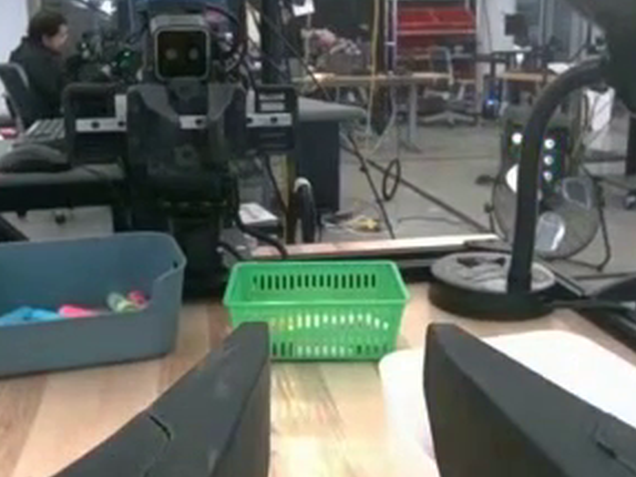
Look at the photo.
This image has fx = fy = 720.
### How long would a straight line from the point at (435, 273) to the point at (271, 245) be (mm)? Roughly is fine.
Just about 196 mm.

### Could you estimate how much farther the point at (74, 96) is from the camera than the point at (360, 438) (mm)? Roughly is fine.
76 mm more distance.

### Find the distance between the point at (360, 438) and the point at (614, 242). (in mm) Roughly is fine.
Roughly 3785 mm.

### What is the distance between the camera and the point at (105, 433) (mm)? Roughly is fine.
488 mm or so.

